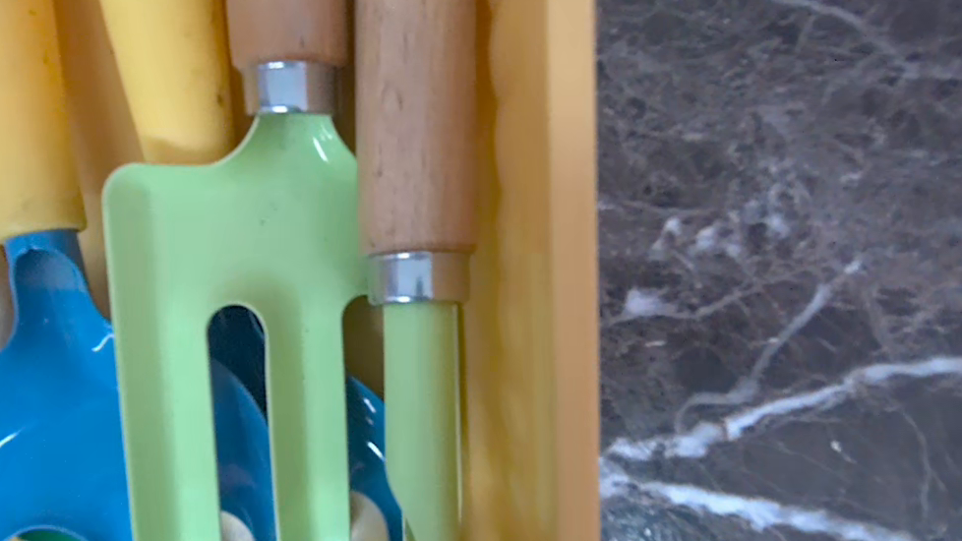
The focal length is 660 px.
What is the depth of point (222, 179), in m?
0.119
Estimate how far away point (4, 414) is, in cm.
12.9
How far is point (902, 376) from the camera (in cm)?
15.1
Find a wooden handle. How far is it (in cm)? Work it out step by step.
Position in the image: (417, 48)
Endpoints: (356, 17), (474, 16)
Span in the image = √((474 − 356)² + (17 − 16)²) = 118 px
Physical span ≈ 2.0 cm
Depth = focal length × physical span ÷ span in the image = 660 × 2.0 ÷ 118 = 11.2 cm
